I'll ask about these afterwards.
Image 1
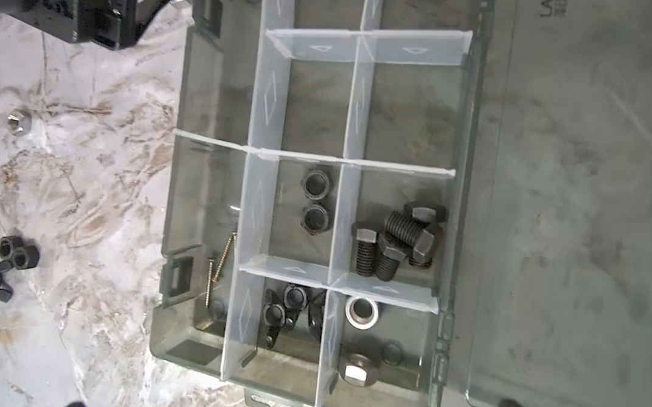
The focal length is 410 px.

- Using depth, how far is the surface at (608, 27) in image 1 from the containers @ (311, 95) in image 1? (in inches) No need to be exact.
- About 8 inches.
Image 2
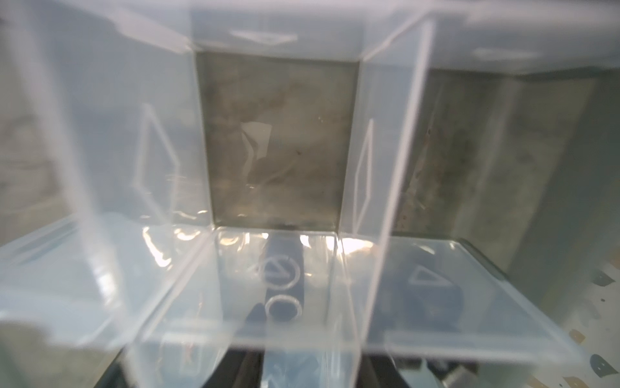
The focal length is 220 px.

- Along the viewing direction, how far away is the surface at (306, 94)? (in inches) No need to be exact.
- The depth is 4 inches.
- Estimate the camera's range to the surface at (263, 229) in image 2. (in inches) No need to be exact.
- Around 5 inches.
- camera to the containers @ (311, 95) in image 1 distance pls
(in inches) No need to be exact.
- 12 inches or so.
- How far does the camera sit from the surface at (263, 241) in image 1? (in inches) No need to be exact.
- 12 inches.
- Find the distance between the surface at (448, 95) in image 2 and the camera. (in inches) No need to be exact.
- That's 4 inches.
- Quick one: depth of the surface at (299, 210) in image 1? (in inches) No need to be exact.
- I'd say 12 inches.
